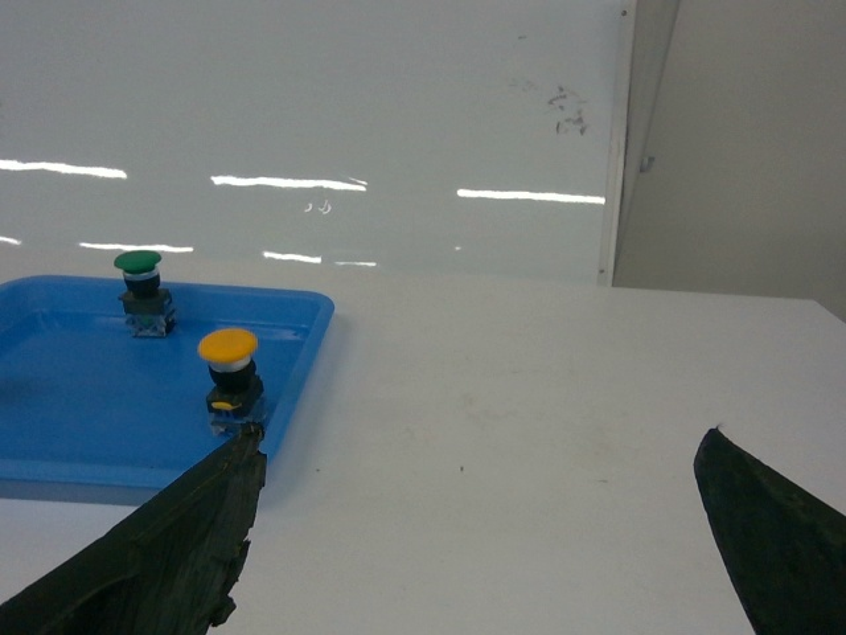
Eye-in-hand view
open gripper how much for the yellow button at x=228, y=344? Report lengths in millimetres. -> 39 millimetres.
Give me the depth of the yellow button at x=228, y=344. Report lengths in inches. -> 14.2 inches.
